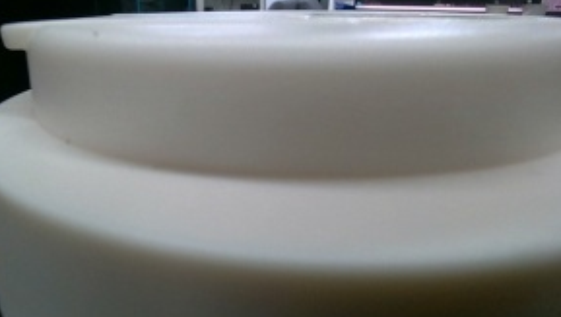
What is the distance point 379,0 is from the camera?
5.729ft

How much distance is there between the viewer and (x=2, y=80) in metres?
1.166

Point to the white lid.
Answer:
[309,189]

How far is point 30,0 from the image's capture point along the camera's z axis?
3.628 feet

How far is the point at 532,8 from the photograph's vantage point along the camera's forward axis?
1.627 m
